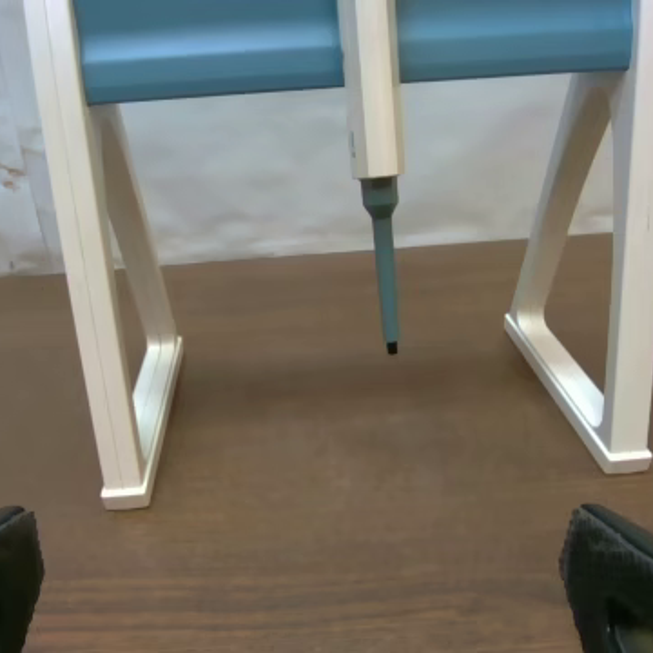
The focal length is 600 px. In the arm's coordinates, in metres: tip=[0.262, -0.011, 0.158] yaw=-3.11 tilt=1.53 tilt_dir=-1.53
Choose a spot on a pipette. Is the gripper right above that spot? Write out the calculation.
Pipette: pixel (378, 109)
Spot straight below the gripper: below the image
Gap right in the image ≈ 0.030 m
Gap up in the image ≈ 0.201 m
Image right, in the arm's axes = (cos(yaw), sin(yaw)) = (cos(-3.11), sin(-3.11)) = (-1.000, -0.032)
Image up, in the arm's axes = (-sin(yaw), cos(yaw)) = (0.032, -1.000)
Move = gap right × image right + gap up × image up = 0.030 × (-1.000, -0.032) + 0.201 × (0.032, -1.000) = (-0.024, -0.202) m
Goal = tip + move = (0.262, -0.011) + (-0.024, -0.202) = (0.238, -0.213) m
Distance to move = √((-0.024)² + (-0.202)²) = 0.203 m
Lined up (within 0.02 m)? 0.203 ≥ 0.02, so no
